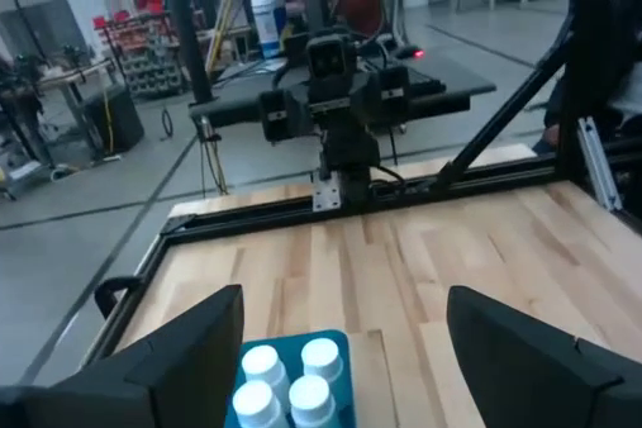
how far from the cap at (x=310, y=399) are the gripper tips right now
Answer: The fingertips are 26.6 cm from the cap at (x=310, y=399).
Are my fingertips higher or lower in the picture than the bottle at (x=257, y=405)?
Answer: In the picture, the fingertips appear higher than the bottle at (x=257, y=405).
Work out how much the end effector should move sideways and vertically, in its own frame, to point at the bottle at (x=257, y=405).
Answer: To center the bottle at (x=257, y=405) on the tool axis, the gripper moves 5.6 cm to the left and 20.5 cm down.
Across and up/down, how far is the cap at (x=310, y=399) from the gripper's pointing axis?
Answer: In the gripper's own frame, pointing the fingers straight at the cap at (x=310, y=399) calls for a shift of 1.0 cm to the left and 19.5 cm down.
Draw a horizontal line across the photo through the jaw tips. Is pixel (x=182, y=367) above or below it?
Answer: In the photo, pixel (x=182, y=367) is below the jaw tips.
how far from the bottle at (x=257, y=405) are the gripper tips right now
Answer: The fingertips are 28.0 cm from the bottle at (x=257, y=405).
